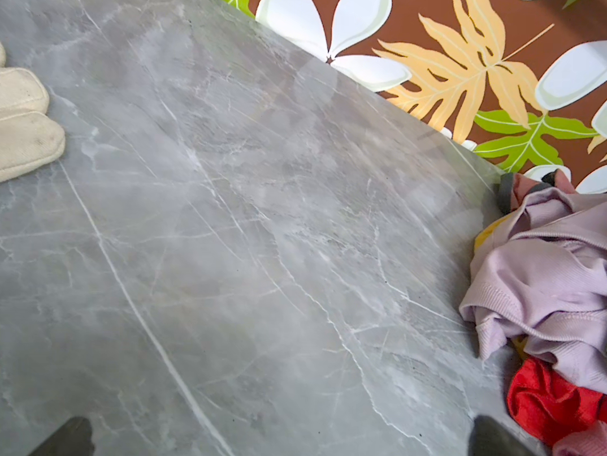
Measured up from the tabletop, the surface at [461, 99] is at 37 mm.
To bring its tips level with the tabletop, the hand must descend 121 mm.
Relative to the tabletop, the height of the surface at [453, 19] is 109 mm.
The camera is 215 mm above the tabletop.
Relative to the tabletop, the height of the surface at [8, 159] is 15 mm.
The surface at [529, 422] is 0 mm above the tabletop.
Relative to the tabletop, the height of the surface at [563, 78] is 129 mm.
